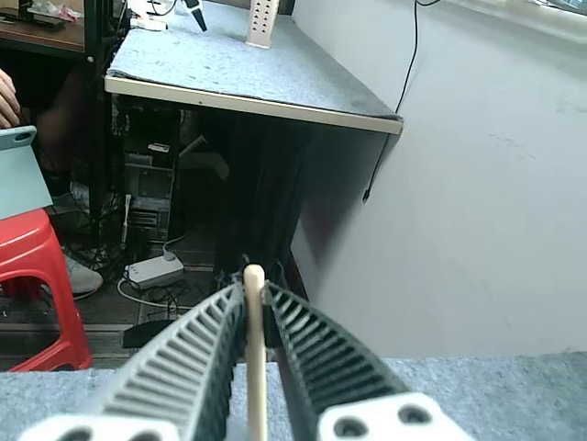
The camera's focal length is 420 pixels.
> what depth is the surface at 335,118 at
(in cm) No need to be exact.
Around 69 centimeters
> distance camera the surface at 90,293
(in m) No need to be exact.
Around 1.00 meters
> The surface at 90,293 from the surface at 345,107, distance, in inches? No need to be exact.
Around 29 inches
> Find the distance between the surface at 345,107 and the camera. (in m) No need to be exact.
Around 0.72 meters
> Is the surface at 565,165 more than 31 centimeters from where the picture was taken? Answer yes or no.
Yes
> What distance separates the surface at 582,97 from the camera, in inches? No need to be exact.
Around 15 inches
